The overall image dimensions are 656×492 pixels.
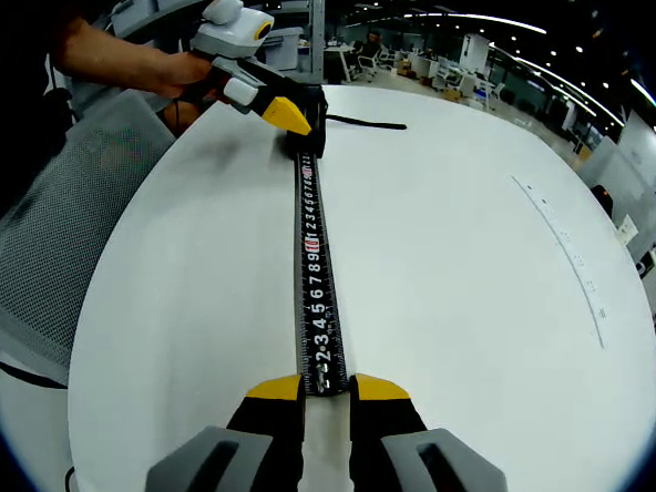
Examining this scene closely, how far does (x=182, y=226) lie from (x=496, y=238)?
1.040 feet

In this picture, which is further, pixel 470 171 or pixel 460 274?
pixel 470 171

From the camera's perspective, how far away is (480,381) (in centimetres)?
11.6

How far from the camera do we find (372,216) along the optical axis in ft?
0.677

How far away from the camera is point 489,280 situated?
0.167 m

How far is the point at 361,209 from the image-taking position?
8.32 inches

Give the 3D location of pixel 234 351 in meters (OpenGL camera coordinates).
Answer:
(-0.060, -0.066, -0.129)

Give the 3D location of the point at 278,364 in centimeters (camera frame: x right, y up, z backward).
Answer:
(-3.0, -7.1, -12.7)

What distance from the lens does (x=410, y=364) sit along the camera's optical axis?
0.420 ft

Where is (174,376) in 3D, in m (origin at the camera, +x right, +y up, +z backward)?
(-0.103, -0.084, -0.113)

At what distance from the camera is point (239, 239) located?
7.32 inches

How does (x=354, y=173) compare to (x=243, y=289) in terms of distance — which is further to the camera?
(x=354, y=173)

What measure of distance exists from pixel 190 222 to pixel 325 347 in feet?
0.573

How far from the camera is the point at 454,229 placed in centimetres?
20.2

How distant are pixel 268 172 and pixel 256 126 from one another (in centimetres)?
15.7

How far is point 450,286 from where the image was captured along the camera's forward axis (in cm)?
16.3

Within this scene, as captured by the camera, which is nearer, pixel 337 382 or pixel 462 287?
pixel 337 382

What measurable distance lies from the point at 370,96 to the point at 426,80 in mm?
4788

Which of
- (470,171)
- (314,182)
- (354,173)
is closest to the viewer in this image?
(314,182)

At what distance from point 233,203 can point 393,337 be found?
186 millimetres

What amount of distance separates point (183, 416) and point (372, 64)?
513.7 cm

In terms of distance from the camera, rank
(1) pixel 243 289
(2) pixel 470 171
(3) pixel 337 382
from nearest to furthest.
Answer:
(3) pixel 337 382 → (1) pixel 243 289 → (2) pixel 470 171

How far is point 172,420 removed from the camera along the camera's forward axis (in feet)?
0.307
